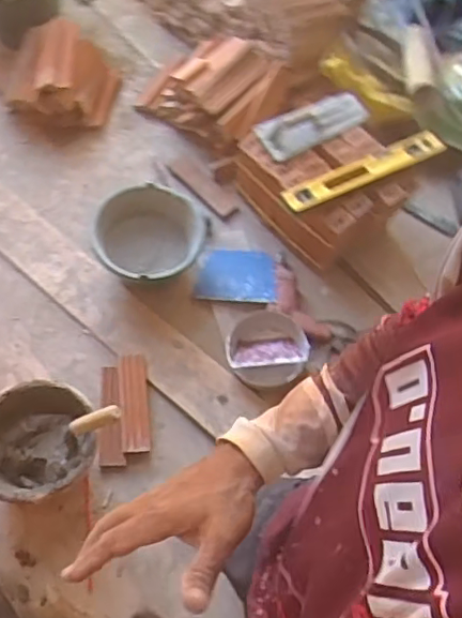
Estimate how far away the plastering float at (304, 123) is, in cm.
154.9
